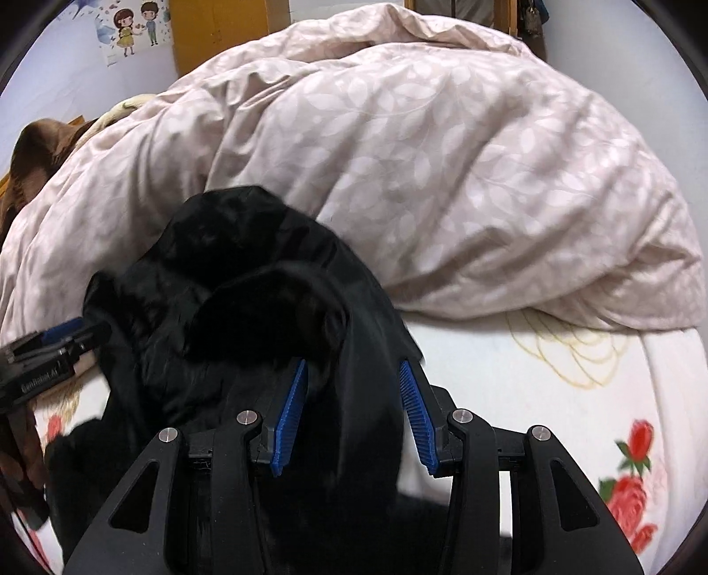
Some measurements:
- Less than 250 mm from the camera: is that where the point at (479, 209) is?
(a) Yes
(b) No
- a
- camera to the point at (162, 313) distance pls
(a) 1111 mm
(b) 627 mm
(c) 354 mm
(d) 200 mm
- d
- please estimate depth for the point at (241, 129)
(a) 94 mm
(b) 184 mm
- b
- Who's farther from the camera here, the point at (460, 436) or the point at (558, 231)?
(a) the point at (558, 231)
(b) the point at (460, 436)
- a
